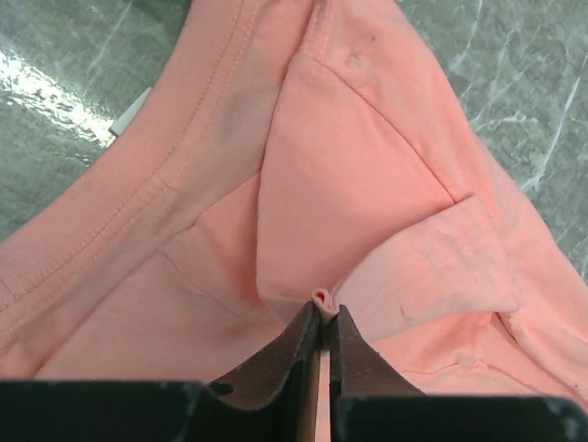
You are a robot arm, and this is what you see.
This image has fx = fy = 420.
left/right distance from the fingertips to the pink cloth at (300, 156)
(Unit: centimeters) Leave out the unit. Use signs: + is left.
1.6
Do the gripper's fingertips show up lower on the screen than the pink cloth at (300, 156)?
yes
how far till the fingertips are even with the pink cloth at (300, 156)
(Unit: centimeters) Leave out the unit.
9.0
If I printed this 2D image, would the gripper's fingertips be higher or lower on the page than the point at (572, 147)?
lower
